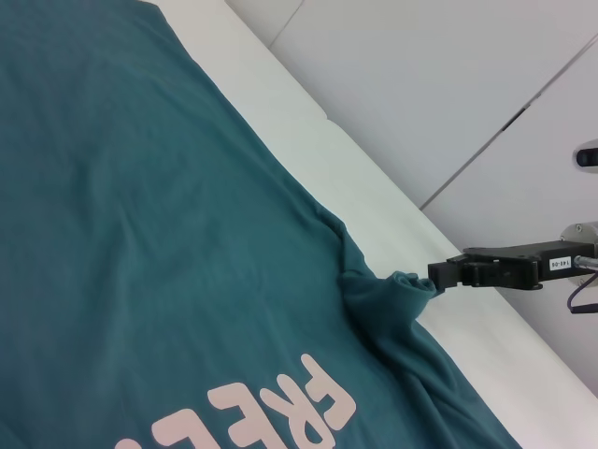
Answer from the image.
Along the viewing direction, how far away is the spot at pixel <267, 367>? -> roughly 33.7 cm
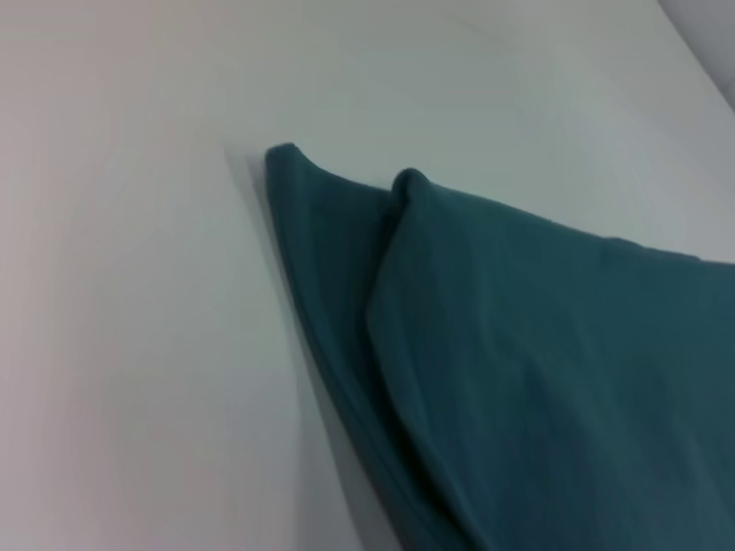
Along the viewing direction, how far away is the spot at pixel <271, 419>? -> roughly 21.7 cm
